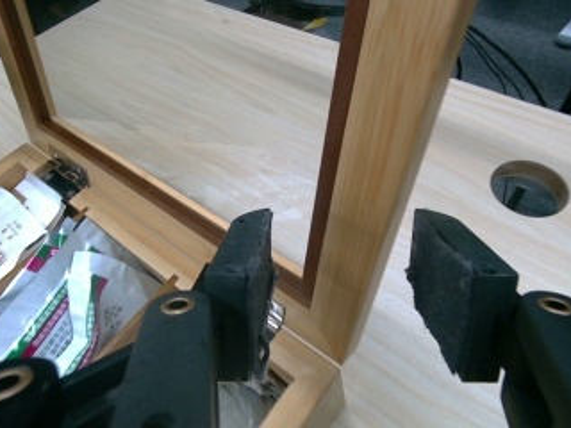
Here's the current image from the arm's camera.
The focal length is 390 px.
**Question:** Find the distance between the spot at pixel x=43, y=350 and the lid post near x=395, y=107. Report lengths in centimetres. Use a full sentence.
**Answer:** Measured in 3D, the distance from the spot at pixel x=43, y=350 to the lid post near x=395, y=107 is 16.1 centimeters.

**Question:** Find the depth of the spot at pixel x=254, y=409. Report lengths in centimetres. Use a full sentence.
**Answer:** The spot at pixel x=254, y=409 lies at roughly 17.3 centimeters from the camera.

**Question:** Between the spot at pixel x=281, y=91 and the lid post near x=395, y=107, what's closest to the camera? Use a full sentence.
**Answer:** In the depth comparison of the spot at pixel x=281, y=91 and the lid post near x=395, y=107, the closer one is the lid post near x=395, y=107.

